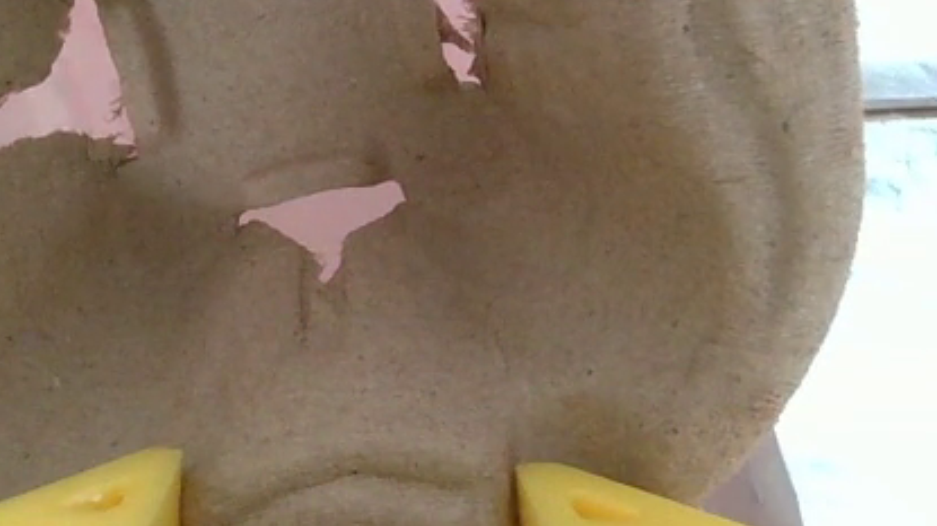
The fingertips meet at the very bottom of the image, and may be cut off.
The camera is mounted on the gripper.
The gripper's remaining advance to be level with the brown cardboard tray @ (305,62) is 2.2 inches.
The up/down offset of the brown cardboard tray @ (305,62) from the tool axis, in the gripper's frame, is 1.2 inches up.
